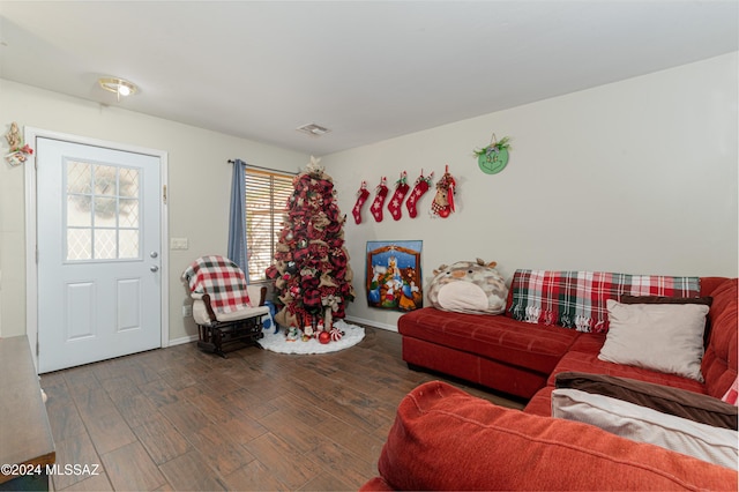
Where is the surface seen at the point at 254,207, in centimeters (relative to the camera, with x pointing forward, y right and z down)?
(420, -151, -51)

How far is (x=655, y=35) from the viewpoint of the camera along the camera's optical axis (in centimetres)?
203

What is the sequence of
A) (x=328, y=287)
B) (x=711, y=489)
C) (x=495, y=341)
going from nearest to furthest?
1. (x=711, y=489)
2. (x=495, y=341)
3. (x=328, y=287)

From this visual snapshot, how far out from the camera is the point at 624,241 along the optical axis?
2576 mm

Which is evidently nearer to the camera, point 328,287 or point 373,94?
point 373,94

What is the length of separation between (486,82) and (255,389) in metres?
3.08

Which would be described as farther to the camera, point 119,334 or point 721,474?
point 119,334

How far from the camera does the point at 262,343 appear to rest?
3488mm

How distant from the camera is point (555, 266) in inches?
113

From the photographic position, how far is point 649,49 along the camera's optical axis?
85.5 inches

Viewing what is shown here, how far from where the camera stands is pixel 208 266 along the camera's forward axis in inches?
137

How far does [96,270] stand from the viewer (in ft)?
9.81

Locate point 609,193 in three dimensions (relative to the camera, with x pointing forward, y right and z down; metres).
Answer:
(2.64, 1.98, -0.43)

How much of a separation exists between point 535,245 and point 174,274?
12.2 ft

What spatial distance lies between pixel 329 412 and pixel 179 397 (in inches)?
44.4

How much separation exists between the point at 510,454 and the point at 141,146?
13.1 ft

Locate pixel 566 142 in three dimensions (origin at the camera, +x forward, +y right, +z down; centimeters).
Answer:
(283, 175, -92)

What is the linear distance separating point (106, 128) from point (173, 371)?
2.37 meters

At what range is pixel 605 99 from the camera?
8.69 feet

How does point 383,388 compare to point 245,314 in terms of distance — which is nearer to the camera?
point 383,388

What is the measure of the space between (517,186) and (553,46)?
1.22 m

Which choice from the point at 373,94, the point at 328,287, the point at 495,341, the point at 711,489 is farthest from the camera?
the point at 328,287

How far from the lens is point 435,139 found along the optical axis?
12.0 ft
